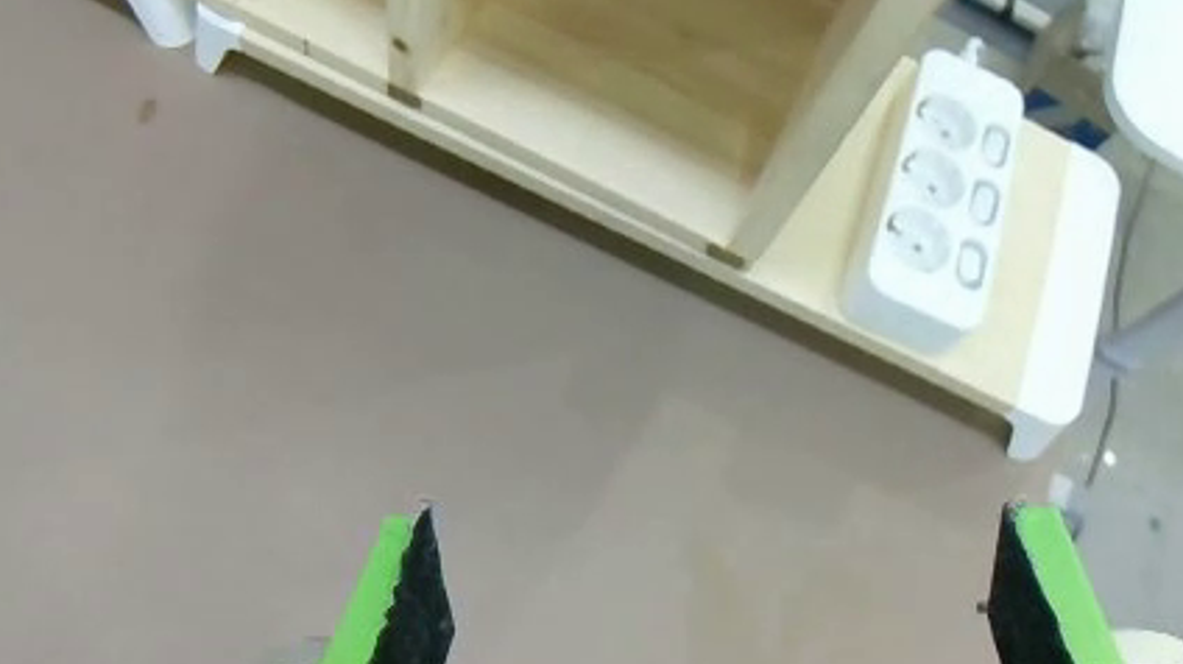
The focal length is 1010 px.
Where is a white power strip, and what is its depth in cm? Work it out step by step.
Pixel: (930, 221)
Endpoints: (874, 184), (1003, 221)
Apparent size = sqrt((1003 - 874)^2 + (221 - 184)^2) = 134 px
True size: about 7.6 cm
Depth = focal length * true size / apparent size = 1010 * 7.6 / 134 = 57.3 cm
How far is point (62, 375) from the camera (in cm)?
46.4
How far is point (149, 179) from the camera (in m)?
0.523
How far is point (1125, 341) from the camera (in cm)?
115.4
